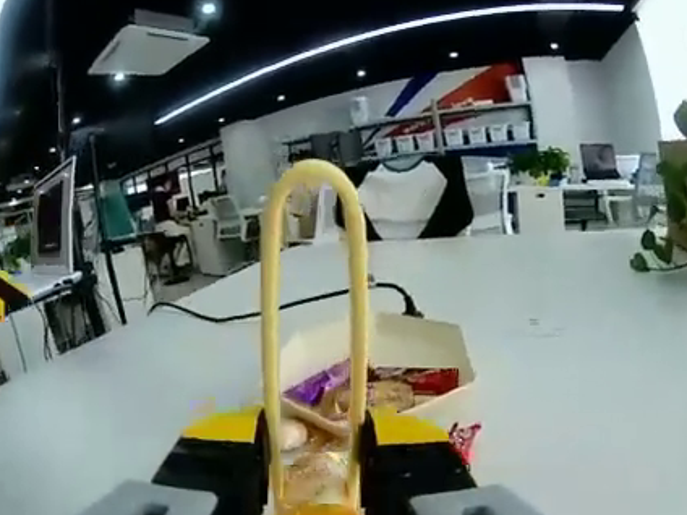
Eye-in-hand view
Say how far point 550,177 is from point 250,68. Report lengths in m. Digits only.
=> 3.83
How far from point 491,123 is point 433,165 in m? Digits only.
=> 3.93
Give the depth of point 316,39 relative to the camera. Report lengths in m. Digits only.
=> 3.57
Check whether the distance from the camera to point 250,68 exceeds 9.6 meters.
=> no
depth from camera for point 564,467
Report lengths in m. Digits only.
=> 0.17
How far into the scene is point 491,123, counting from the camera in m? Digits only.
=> 4.22
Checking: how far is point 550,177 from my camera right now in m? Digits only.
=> 2.40
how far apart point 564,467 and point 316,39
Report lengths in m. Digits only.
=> 4.45
